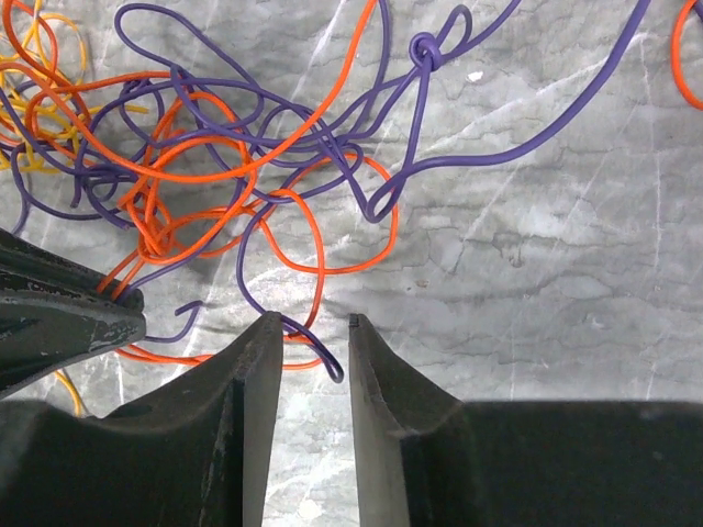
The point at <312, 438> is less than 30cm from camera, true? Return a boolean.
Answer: true
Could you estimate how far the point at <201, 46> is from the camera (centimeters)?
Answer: I'd estimate 16.5cm.
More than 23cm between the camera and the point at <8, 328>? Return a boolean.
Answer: false
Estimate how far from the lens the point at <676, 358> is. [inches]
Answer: Its depth is about 6.2in.
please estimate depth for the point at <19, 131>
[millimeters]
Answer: Approximately 181mm.
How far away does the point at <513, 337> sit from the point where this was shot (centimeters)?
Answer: That's 16.7cm.
